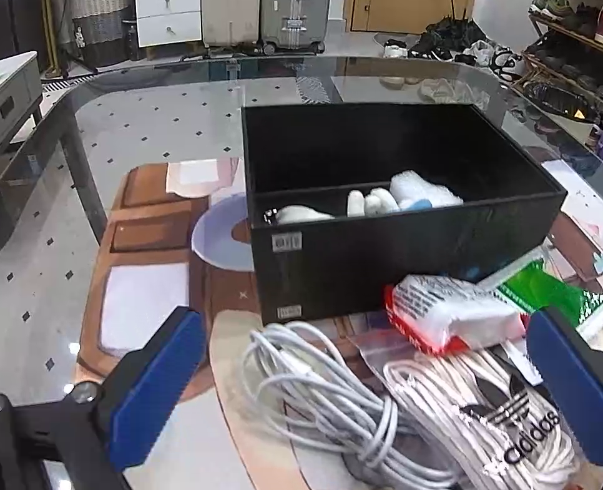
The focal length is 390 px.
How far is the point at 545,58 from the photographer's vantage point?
4.522 feet

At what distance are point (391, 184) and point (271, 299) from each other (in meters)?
0.138

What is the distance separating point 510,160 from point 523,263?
0.070 meters

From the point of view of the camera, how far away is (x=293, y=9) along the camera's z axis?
163.9cm

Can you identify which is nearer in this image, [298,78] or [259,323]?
[259,323]

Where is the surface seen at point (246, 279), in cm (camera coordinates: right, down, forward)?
(-3.4, 2.1, 23.5)

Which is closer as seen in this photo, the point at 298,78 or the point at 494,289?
the point at 494,289

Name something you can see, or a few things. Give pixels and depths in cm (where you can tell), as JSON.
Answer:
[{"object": "glass table", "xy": [57, 108]}, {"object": "red-and-white pack", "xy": [450, 307], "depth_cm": 16.0}, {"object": "green pack", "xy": [545, 289], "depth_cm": 17.8}, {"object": "black open box", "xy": [406, 245], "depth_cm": 18.3}, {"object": "coiled white cable", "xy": [320, 400]}]

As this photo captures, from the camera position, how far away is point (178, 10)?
1.587 metres

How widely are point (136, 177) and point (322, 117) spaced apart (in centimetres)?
17.0

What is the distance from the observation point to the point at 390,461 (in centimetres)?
14.0

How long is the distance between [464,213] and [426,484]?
0.130 meters

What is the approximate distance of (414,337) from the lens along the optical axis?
16.5 centimetres

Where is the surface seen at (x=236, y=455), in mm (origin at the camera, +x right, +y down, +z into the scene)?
(-34, 98, 159)

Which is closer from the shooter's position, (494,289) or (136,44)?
(494,289)

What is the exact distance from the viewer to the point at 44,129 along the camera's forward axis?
397 millimetres

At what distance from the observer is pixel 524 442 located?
12.3cm

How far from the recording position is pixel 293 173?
275 millimetres
